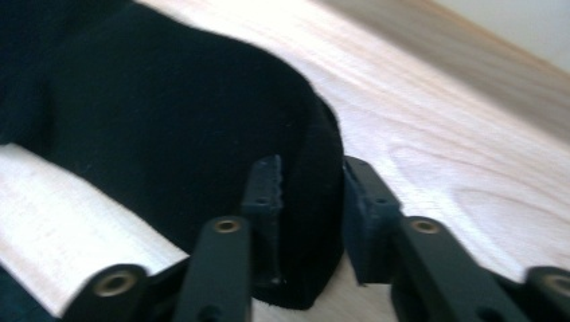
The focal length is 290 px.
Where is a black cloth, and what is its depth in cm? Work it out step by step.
Location: (151, 103)
Edges: (126, 206), (227, 38)
Size in pixels = √((227 − 126)² + (206 − 38)²) = 196 px
True size ≈ 7.6 cm
Distance = focal length × true size ÷ size in pixels = 290 × 7.6 ÷ 196 = 11.2 cm
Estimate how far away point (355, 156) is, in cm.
11.7
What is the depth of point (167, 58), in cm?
11.8
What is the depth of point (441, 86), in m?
0.117
